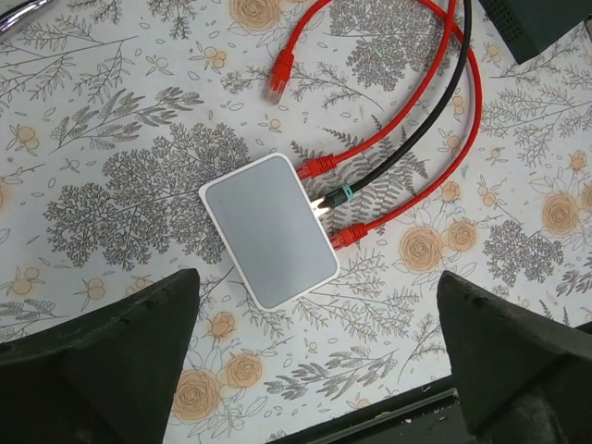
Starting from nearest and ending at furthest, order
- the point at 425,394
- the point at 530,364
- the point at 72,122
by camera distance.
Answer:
the point at 530,364
the point at 72,122
the point at 425,394

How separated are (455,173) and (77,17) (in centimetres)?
31.8

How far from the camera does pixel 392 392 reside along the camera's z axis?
0.33 meters

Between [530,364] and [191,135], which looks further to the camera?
[191,135]

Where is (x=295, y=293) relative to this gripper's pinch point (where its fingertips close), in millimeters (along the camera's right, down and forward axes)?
(-7, 33, 146)

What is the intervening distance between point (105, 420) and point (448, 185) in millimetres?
315

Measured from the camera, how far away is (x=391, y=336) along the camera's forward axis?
0.33m

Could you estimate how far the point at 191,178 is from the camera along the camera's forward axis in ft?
1.00

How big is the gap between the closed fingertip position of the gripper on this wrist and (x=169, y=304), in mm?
53

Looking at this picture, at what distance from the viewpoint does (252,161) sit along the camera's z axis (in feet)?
1.03

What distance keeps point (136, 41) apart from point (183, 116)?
6.4 centimetres

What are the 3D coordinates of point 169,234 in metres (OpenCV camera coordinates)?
(-0.093, 0.009, 0.302)

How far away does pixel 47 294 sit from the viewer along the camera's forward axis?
0.29 metres

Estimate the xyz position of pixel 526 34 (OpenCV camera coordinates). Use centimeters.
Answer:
(19.7, -16.0, 32.7)

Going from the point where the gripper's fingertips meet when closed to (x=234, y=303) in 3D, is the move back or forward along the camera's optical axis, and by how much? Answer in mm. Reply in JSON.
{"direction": "forward", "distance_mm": 160}

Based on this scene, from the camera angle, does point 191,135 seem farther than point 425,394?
No

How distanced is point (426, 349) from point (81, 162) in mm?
308

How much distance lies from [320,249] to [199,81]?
157 millimetres

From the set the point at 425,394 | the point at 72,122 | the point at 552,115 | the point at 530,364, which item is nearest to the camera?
the point at 530,364

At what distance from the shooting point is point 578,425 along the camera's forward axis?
0.210 feet

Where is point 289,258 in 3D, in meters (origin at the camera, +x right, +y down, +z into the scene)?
(-0.005, 0.027, 0.293)

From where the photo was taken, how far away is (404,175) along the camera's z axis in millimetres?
333

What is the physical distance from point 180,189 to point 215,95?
0.08 m

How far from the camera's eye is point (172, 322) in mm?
125

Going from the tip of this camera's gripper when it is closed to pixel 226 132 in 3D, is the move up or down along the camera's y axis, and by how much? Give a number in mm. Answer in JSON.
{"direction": "up", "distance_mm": 89}

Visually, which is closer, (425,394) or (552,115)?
(425,394)

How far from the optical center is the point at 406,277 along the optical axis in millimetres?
331
